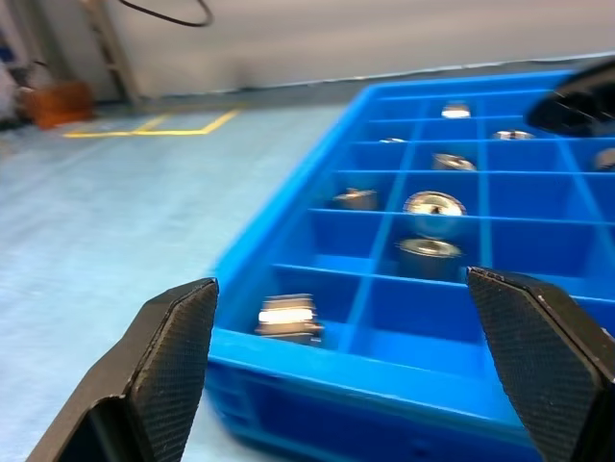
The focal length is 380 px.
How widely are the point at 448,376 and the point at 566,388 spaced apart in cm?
5.1

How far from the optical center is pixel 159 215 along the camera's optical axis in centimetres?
35.6

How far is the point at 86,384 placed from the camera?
0.204 ft

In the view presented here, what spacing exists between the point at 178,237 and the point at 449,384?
0.843ft

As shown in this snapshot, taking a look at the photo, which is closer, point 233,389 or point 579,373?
point 579,373

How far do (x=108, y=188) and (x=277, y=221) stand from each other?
31.1cm

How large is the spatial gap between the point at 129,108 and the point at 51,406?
2.255 ft

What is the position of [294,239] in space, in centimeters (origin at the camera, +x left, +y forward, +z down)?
(0.6, 22.3, 0.1)

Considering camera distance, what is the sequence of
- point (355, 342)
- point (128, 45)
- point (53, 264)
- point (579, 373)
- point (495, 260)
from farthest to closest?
1. point (128, 45)
2. point (53, 264)
3. point (495, 260)
4. point (355, 342)
5. point (579, 373)

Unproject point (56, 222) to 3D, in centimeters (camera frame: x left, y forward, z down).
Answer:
(24.8, 37.7, -1.5)

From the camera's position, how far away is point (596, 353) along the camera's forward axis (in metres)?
0.06

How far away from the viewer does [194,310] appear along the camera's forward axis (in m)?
0.09

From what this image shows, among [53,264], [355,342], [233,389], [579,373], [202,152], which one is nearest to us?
[579,373]

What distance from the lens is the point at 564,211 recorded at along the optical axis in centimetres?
23.1

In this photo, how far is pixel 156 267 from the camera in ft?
0.94

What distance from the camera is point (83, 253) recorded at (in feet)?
1.05

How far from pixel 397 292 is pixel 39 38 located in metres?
0.94

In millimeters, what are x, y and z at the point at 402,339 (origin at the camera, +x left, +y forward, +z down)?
(-49, 191, 51)

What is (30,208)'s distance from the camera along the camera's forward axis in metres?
0.42

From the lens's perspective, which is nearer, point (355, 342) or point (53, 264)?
point (355, 342)

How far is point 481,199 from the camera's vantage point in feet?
0.76

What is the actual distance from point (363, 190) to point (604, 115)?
0.14 meters

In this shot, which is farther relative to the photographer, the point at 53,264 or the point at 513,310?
the point at 53,264
